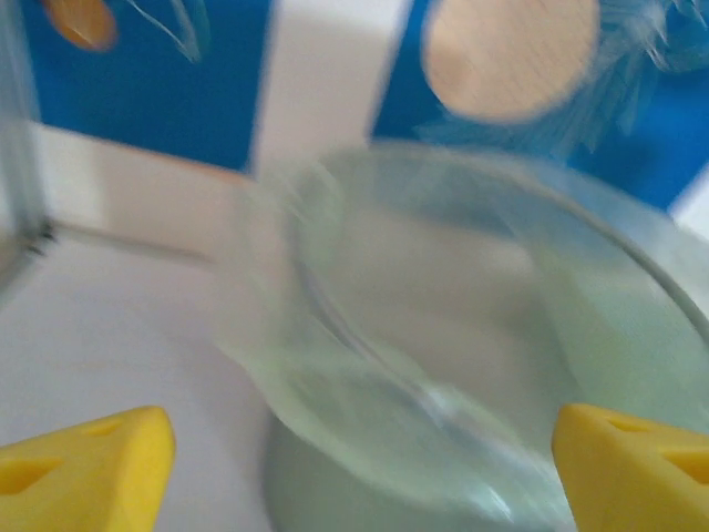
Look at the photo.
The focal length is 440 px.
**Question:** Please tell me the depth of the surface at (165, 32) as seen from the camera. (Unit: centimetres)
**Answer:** 44.0 centimetres.

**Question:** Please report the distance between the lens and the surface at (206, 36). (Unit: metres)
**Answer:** Approximately 0.442 metres.

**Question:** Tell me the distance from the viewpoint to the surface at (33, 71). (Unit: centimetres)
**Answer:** It's roughly 46.5 centimetres from the lens.

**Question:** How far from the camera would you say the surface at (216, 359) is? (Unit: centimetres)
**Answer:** It's 47.2 centimetres away.

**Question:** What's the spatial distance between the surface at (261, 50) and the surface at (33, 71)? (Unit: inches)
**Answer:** Just about 9.9 inches.

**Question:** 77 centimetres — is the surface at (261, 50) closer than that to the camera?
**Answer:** yes

